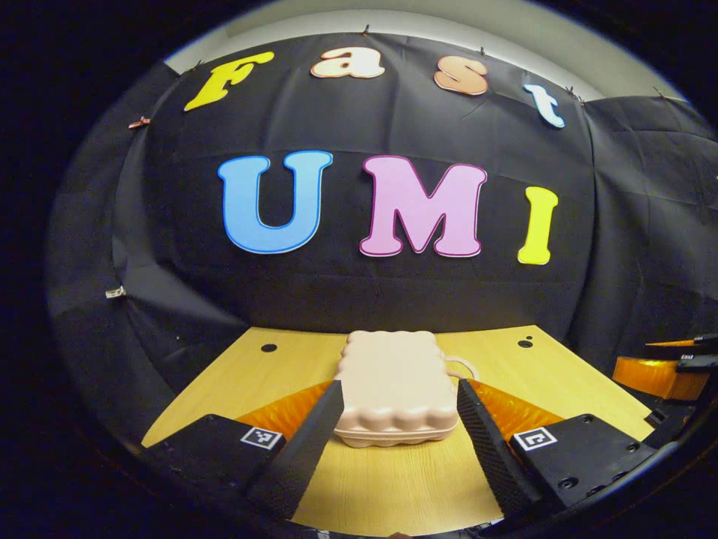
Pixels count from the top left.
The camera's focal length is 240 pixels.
The depth offset of the point at column 425, row 336 relative to the suitcase at column 396, row 389 is 190 millimetres.
The estimated depth of the point at column 439, row 174 from the camera is 591 millimetres.
In this image, the depth of the point at column 378, row 257 is roughly 652 millimetres.
From the viewpoint of this photo, the point at column 464, row 145 is 571 millimetres away.
The segment joining the point at column 378, row 257 and the suitcase at column 396, row 389 has a length of 399 millimetres.
The point at column 336, row 218 lies at roughly 618 millimetres from the camera.
